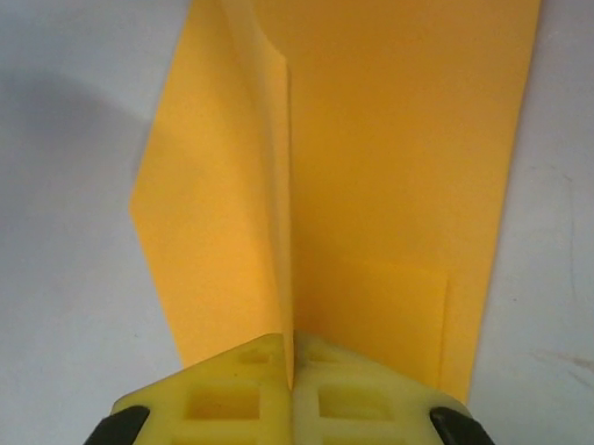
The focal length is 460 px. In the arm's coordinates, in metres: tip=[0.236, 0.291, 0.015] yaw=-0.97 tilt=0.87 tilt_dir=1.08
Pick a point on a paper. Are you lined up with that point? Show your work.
Paper: pixel (323, 173)
Spot straight below the gripper: (301, 355)
Gap right in the image: about 0.006 m
Gap up in the image: about 0.041 m
Image right, in the arm's axes = (cos(yaw), sin(yaw)) = (cos(-0.97), sin(-0.97)) = (0.565, -0.825)
Image up, in the arm's axes = (-sin(yaw), cos(yaw)) = (0.825, 0.565)
Move = gap right * image right + gap up * image up = 0.006 * (0.565, -0.825) + 0.041 * (0.825, 0.565) = (0.037, 0.018) m
Target = tip + move = (0.236, 0.291) + (0.037, 0.018) = (0.273, 0.309) m
Length of the move = sqrt(0.037^2 + 0.018^2) = 0.041 m
Lined up (within 0.02 m)? 0.041 >= 0.02, so no
